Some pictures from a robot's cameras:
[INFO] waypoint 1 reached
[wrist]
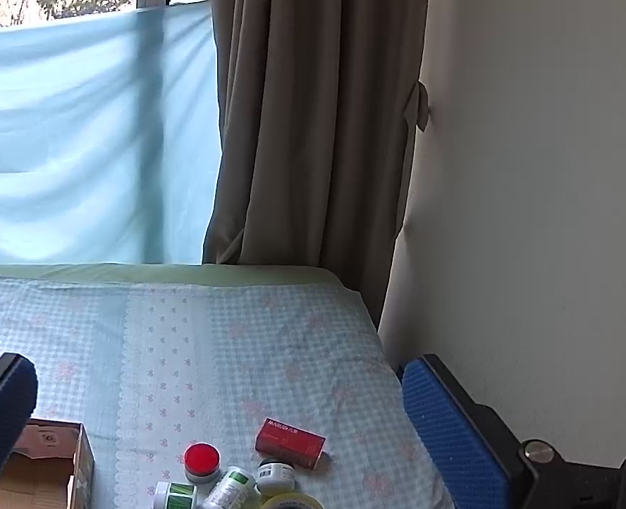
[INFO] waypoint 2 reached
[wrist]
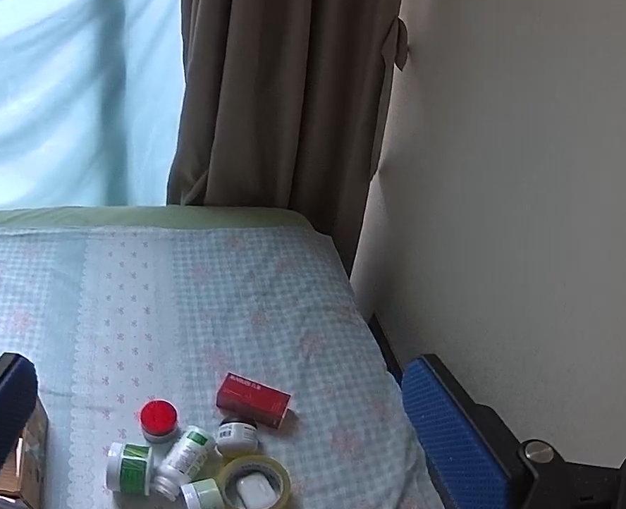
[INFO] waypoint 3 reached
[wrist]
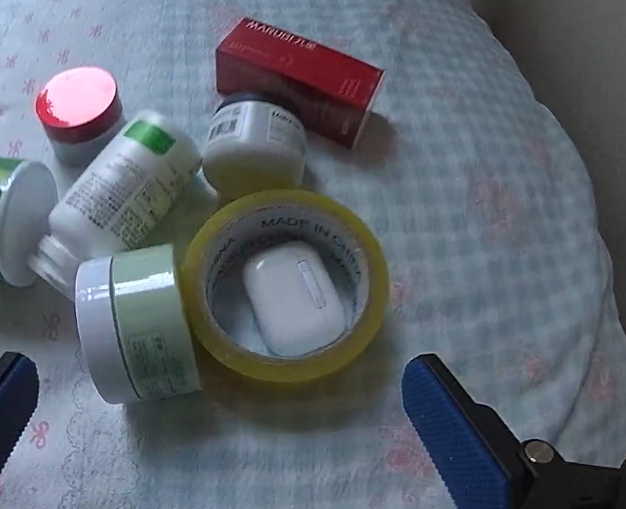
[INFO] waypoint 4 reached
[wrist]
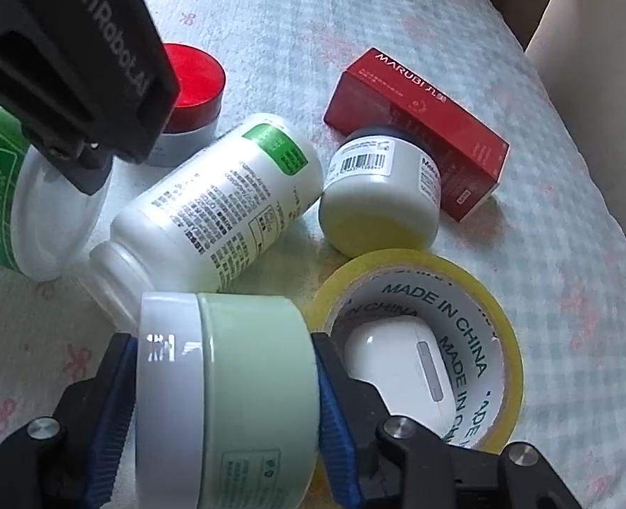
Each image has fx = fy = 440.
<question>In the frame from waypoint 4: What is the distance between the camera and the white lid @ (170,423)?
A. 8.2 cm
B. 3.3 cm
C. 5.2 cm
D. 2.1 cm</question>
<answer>A. 8.2 cm</answer>
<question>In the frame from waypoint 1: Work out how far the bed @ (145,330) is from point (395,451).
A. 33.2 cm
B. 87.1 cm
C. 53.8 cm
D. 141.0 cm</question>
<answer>C. 53.8 cm</answer>
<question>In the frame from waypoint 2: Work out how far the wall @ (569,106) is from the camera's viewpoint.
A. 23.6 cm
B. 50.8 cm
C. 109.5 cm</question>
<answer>B. 50.8 cm</answer>
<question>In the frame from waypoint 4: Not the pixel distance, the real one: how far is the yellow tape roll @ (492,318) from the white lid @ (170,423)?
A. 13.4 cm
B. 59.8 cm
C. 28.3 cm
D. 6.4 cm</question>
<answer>A. 13.4 cm</answer>
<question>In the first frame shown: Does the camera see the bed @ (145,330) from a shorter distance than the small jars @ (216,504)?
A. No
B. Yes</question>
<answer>A. No</answer>
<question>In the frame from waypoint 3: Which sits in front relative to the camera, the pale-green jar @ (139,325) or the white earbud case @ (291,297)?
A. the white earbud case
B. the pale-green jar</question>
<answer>B. the pale-green jar</answer>
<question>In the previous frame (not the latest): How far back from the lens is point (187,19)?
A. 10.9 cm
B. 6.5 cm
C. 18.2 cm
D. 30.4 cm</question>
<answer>D. 30.4 cm</answer>
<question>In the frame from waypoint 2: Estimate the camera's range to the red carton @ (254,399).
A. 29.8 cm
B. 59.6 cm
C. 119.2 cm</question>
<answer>B. 59.6 cm</answer>
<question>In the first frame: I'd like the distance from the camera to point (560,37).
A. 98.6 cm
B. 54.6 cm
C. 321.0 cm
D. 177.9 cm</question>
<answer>B. 54.6 cm</answer>
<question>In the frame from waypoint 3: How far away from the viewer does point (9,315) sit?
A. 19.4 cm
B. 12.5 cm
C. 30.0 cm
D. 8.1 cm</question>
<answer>A. 19.4 cm</answer>
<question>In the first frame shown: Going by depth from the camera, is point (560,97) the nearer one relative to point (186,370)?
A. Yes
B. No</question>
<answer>A. Yes</answer>
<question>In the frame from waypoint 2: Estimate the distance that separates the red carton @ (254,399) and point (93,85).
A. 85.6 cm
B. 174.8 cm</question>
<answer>A. 85.6 cm</answer>
